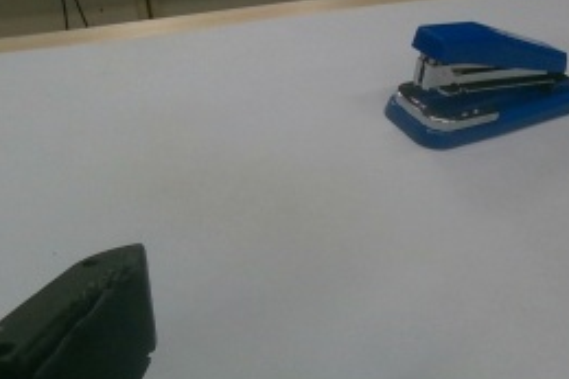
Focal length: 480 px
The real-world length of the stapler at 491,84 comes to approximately 11 cm.
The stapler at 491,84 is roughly 7 cm across.
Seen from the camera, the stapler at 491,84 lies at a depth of 29 cm.
